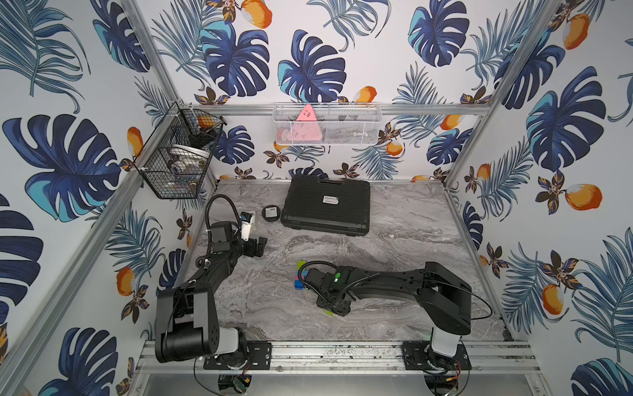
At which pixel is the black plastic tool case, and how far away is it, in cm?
(312, 202), 106.4 cm
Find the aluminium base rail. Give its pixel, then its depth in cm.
(288, 358), 76.9 cm
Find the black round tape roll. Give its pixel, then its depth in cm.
(271, 213), 108.9 cm
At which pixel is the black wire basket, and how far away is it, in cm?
(176, 165), 84.4 cm
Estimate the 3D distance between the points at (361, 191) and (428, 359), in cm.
67.6
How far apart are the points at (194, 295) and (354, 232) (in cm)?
66.8
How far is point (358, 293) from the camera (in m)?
0.567
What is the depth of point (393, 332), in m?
0.808
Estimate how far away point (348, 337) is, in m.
0.800
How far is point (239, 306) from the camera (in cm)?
86.2
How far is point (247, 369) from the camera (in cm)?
72.2
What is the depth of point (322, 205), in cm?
106.2
